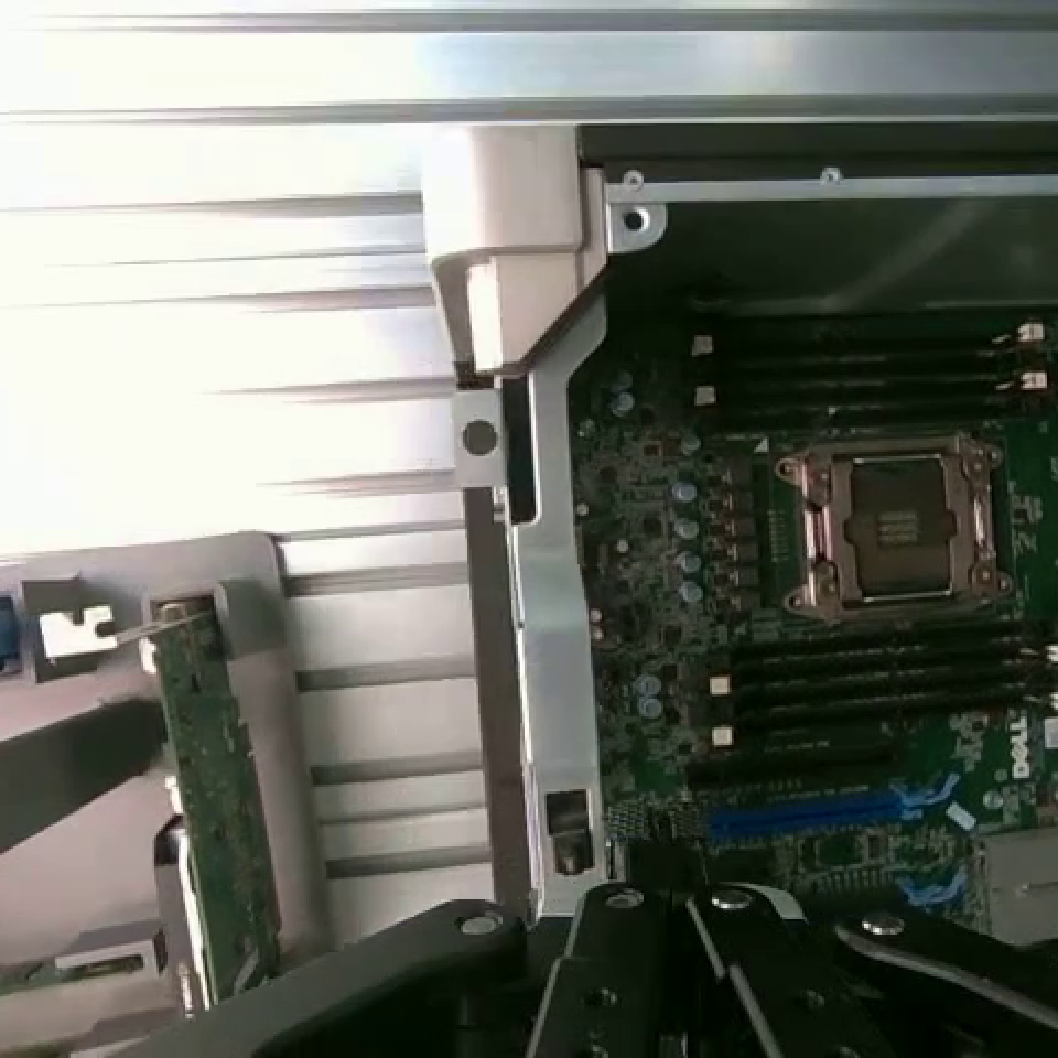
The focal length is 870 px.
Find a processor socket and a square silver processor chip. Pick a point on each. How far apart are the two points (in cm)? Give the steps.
Processor socket: at (900, 530), depth ≈ 36.9 cm
Square silver processor chip: at (1032, 869), depth ≈ 36.9 cm
Difference in the image plane ≈ 15.7 cm
Depth difference = 36.9 − 36.9 = 0.0 cm
Total distance = √(difference in the image plane² + depth difference²) = √(15.7² + 0.0²) = 15.7 cm
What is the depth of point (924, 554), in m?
0.370
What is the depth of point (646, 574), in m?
0.359
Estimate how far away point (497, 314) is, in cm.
20.9
